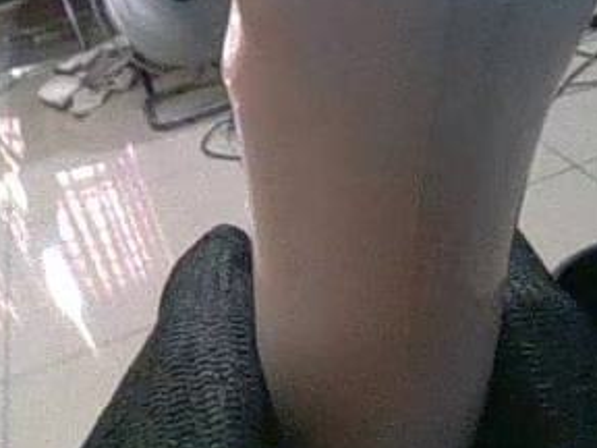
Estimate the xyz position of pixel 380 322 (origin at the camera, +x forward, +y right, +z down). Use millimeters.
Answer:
(59, 6, 7)

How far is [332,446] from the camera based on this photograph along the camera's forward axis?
0.067m

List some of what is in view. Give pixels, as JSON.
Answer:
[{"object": "pale broom handle", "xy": [413, 125]}]

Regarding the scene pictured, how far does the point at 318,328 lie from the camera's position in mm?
61

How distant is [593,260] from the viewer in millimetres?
884

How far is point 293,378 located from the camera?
6.5cm

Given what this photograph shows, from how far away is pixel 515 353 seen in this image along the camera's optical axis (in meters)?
0.071

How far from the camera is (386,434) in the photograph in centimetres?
6.5

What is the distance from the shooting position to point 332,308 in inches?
2.35

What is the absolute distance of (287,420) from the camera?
68 millimetres
